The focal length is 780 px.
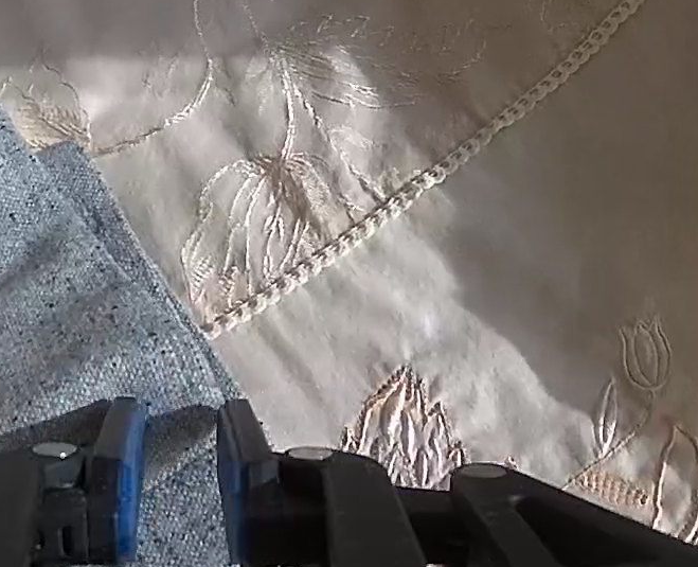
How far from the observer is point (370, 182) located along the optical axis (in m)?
0.219

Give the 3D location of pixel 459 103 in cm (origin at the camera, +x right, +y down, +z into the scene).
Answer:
(3.3, -5.1, 22.6)

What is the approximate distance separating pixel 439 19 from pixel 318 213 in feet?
0.248

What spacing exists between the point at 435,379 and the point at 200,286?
6.5 centimetres

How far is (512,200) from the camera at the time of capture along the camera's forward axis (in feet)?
0.706

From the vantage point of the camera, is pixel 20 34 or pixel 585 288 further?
pixel 20 34

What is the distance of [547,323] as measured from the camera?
0.666 ft

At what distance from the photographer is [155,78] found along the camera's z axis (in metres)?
0.232

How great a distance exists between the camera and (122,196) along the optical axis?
0.214 meters

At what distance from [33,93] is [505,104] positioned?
0.469ft

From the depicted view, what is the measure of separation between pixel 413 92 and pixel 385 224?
0.044 metres

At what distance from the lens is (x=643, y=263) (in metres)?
0.205

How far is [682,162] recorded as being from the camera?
0.682ft

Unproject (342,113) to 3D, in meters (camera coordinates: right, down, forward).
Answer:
(-0.001, -0.049, 0.228)

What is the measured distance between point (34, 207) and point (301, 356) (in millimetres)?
80

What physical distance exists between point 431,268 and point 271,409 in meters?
0.056

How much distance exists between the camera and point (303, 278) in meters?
0.207

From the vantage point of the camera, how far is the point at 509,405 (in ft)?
0.640

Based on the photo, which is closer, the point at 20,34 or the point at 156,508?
the point at 156,508

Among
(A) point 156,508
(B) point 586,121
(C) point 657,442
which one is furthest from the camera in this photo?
(B) point 586,121

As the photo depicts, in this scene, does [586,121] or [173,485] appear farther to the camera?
[586,121]

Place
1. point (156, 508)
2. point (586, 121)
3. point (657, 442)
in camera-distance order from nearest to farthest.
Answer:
point (156, 508) → point (657, 442) → point (586, 121)

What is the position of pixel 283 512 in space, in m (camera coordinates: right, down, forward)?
(-0.008, 0.029, 0.099)
